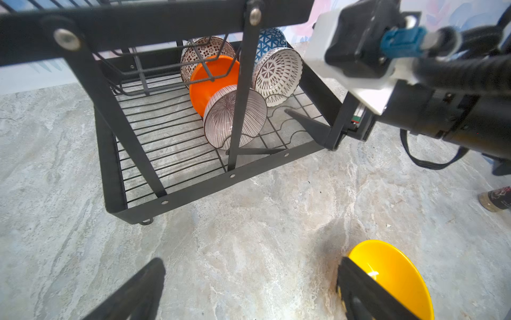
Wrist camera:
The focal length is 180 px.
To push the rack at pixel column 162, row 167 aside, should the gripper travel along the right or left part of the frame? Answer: left
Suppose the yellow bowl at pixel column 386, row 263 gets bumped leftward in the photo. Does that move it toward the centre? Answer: yes
